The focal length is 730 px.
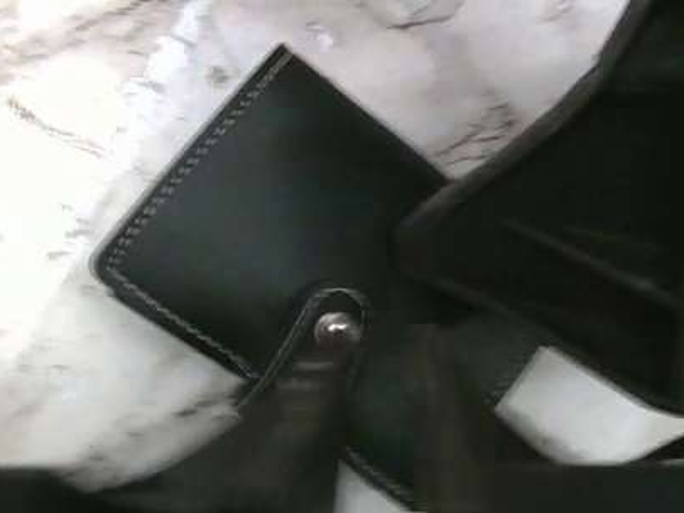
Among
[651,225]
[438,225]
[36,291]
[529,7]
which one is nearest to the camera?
[651,225]

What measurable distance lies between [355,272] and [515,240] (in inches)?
1.88

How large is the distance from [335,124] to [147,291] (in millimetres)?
61

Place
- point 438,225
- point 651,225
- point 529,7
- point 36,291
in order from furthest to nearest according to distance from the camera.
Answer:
point 529,7 → point 36,291 → point 438,225 → point 651,225

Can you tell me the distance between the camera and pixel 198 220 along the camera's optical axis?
6.94 inches

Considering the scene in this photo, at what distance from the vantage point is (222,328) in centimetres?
17.7

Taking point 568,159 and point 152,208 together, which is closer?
point 568,159

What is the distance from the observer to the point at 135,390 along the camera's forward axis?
19.1 centimetres

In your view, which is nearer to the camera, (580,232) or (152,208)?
(580,232)

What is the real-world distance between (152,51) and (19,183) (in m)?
0.046

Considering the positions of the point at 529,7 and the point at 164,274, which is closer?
the point at 164,274

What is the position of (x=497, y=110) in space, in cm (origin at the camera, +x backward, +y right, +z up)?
(-21.0, 4.6, 4.3)

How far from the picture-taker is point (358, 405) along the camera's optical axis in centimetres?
18.8

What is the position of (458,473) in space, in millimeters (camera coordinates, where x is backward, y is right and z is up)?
(-75, 12, -22)

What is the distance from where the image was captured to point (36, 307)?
186 millimetres

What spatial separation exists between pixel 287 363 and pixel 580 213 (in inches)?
3.15

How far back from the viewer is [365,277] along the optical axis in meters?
0.186

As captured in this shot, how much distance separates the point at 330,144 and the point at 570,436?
0.114 metres

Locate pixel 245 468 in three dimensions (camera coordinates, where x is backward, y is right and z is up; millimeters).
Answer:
(-79, -10, -22)

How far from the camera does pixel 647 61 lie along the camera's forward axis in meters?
0.110

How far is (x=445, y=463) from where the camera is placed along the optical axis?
0.258 feet

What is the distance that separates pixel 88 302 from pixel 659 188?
0.448 feet

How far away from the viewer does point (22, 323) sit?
0.608ft
